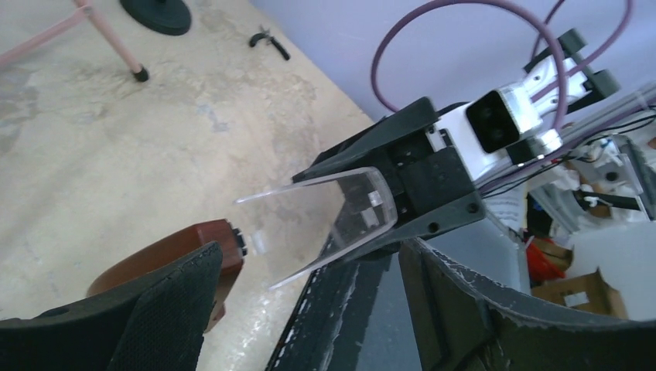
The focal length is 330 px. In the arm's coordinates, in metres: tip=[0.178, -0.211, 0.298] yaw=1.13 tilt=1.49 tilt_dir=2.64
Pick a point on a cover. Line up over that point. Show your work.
Cover: at (344, 212)
Going straight down, the gripper lands at: (159, 350)
Gap right in the image ≈ 0.036 m
Gap up in the image ≈ 0.043 m
Image right, in the arm's axes = (cos(yaw), sin(yaw)) = (cos(1.13), sin(1.13)) = (0.427, 0.904)
Image up, in the arm's axes = (-sin(yaw), cos(yaw)) = (-0.904, 0.427)
Move = gap right × image right + gap up × image up = 0.036 × (0.427, 0.904) + 0.043 × (-0.904, 0.427) = (-0.024, 0.051) m
New position = tip + move = (0.178, -0.211) + (-0.024, 0.051) = (0.154, -0.160) m
Distance to move = √((-0.024)² + 0.051²) = 0.056 m
Lined up already (within 0.02 m)? 0.056 ≥ 0.02, so no
